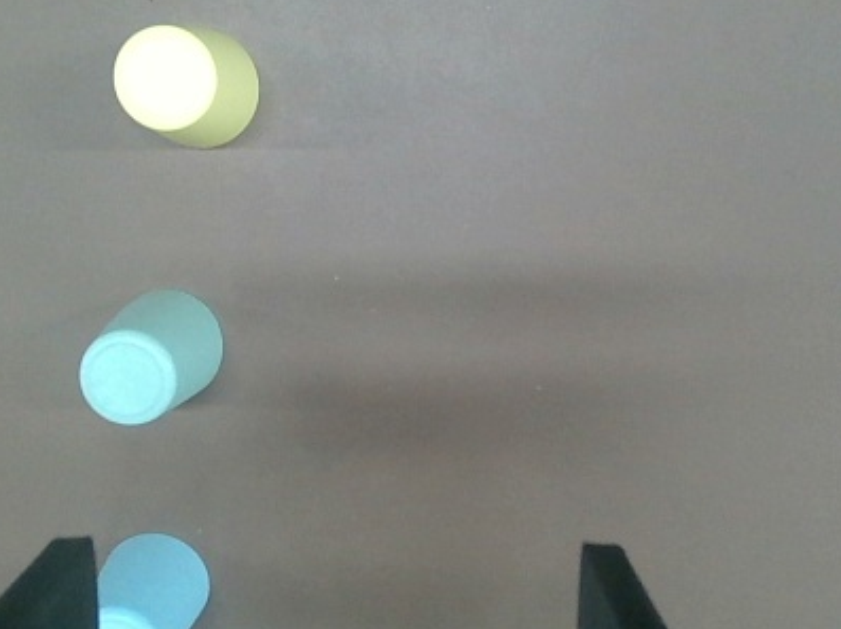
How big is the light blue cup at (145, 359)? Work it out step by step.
Real size: about 9.7 cm
Opposite edges: (88, 398), (213, 314)
Apparent size = sqrt((213 - 88)^2 + (398 - 314)^2) = 151 px
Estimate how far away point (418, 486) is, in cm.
56.6
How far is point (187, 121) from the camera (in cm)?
45.1
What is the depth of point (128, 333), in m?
0.47
